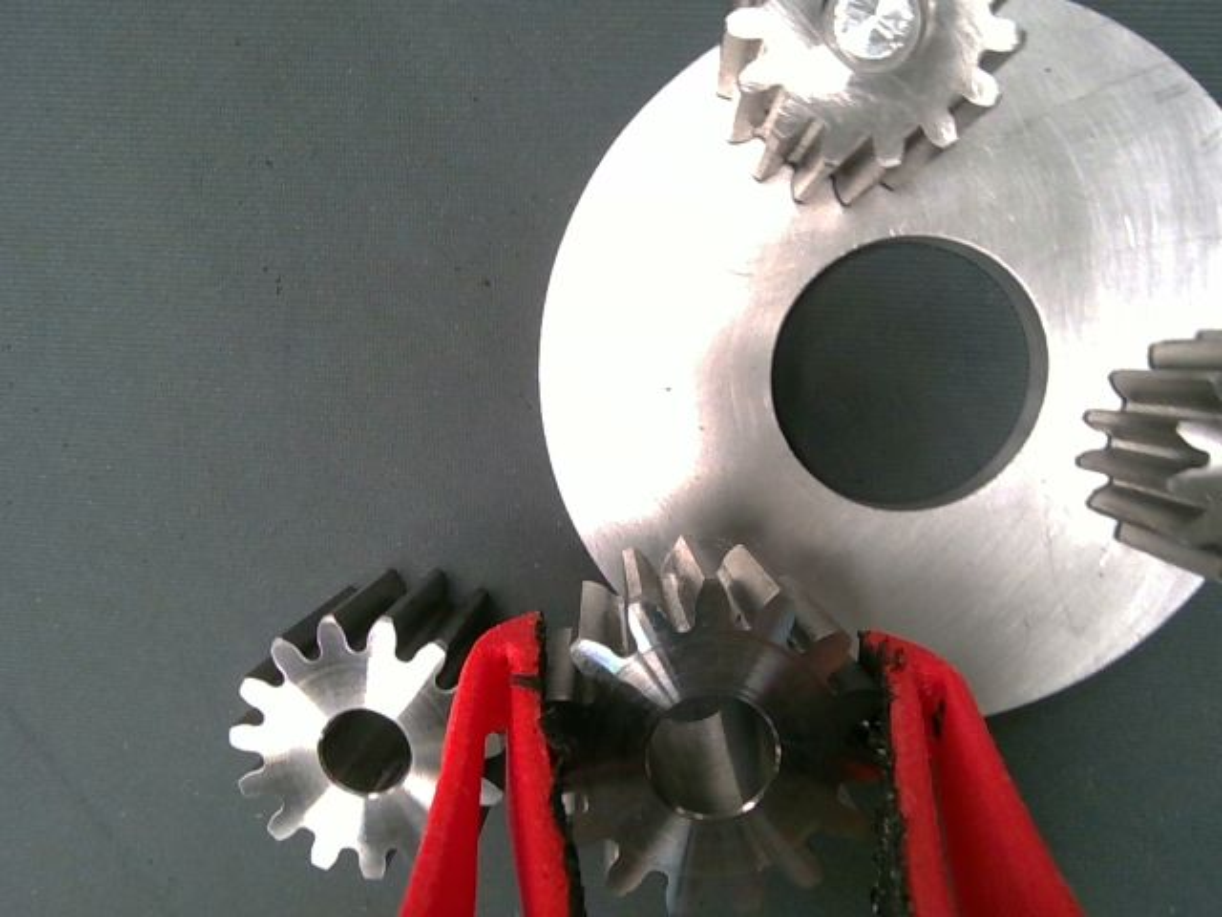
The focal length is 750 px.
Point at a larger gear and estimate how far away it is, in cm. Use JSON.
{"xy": [709, 753], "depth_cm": 8.6}
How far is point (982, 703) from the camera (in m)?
0.144
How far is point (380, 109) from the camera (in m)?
0.142
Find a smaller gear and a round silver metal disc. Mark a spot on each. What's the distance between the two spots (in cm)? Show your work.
Smaller gear: pixel (356, 746), depth ≈ 13.3 cm
Round silver metal disc: pixel (669, 384), depth ≈ 13.9 cm
Gap across the image ≈ 8.6 cm
Depth gap = 13.9 - 13.3 = 0.6 cm
Total distance = sqrt(gap across the image^2 + depth gap^2) = sqrt(8.6^2 + 0.6^2) = 8.6 cm
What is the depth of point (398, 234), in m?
0.146
